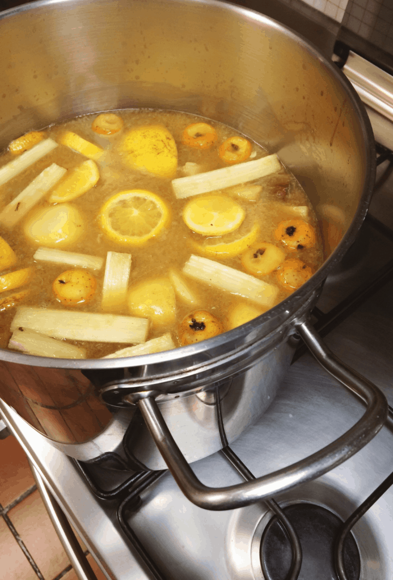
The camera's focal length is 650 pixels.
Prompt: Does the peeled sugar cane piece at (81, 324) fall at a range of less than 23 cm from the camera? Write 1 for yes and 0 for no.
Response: 0

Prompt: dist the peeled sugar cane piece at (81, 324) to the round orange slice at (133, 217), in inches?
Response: 5.4

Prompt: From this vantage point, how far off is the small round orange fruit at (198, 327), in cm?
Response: 55.0

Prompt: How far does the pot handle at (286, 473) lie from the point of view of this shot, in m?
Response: 0.400

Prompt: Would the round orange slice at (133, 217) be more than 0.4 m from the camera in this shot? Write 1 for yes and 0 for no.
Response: 1

